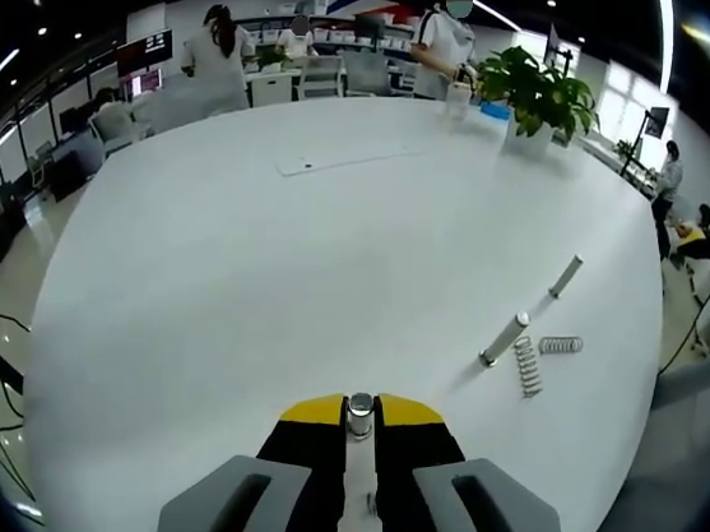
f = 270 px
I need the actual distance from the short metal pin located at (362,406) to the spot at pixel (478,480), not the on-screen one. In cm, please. I'd say 6.9 cm.
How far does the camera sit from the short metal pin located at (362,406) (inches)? Looks like 4.3 in.
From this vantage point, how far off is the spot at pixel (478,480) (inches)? Depth: 1.8 in.
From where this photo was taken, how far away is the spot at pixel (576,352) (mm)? Its depth is about 194 mm.
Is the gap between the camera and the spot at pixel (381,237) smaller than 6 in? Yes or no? no
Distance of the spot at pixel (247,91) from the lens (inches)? About 83.0 in from the camera.
